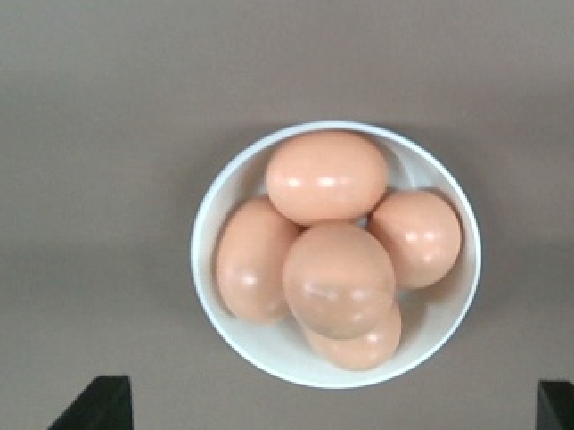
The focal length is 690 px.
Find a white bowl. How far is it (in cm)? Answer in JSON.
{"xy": [277, 347], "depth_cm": 30.1}
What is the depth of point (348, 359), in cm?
28.9
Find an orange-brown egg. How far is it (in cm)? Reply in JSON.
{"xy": [339, 284], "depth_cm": 24.9}
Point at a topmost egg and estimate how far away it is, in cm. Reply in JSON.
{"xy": [323, 175], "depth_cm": 27.3}
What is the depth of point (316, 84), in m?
0.312
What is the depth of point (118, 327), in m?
0.338
